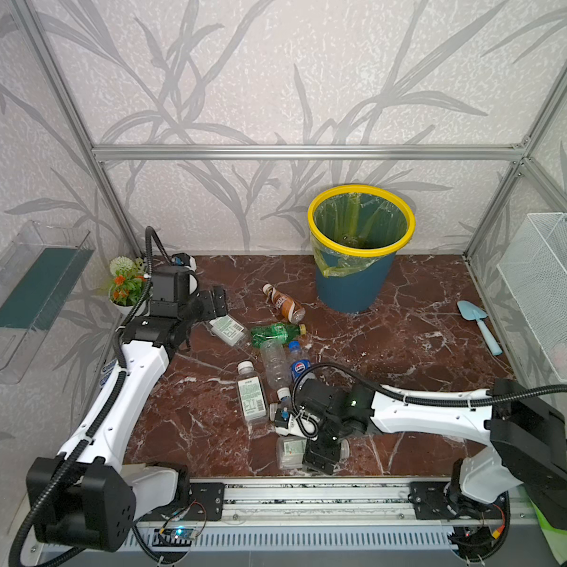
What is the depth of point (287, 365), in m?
0.92
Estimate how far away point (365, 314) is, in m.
1.08
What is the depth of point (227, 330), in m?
0.99
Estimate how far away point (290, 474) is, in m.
0.79
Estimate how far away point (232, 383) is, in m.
0.93
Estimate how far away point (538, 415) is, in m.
0.46
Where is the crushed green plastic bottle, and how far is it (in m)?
(275, 330), 0.996 m
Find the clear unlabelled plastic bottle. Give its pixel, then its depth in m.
(275, 353), 0.928 m
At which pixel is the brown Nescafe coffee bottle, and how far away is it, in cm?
(285, 308), 102.8 cm
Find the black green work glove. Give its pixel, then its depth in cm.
(551, 494), 75.2 cm
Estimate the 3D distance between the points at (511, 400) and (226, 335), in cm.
69.5
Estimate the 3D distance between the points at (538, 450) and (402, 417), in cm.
17.1
